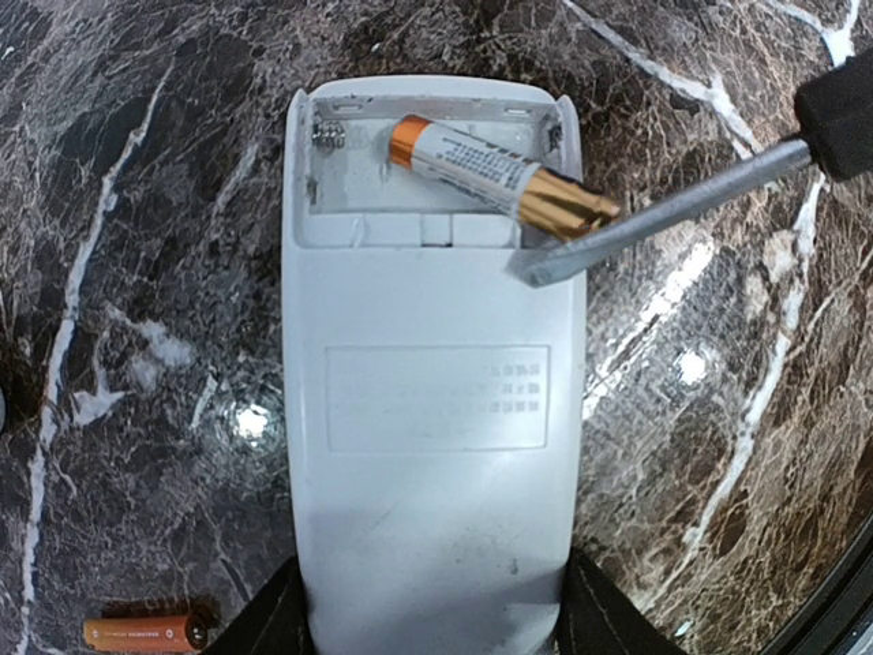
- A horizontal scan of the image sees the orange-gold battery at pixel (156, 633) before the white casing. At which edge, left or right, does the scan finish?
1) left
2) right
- 2
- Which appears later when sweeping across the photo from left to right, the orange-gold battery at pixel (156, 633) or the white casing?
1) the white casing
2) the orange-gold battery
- 1
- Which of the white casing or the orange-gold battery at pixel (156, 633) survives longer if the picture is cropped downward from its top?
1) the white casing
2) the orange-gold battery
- 2
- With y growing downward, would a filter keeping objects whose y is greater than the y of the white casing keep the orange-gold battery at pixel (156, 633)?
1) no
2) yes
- 2
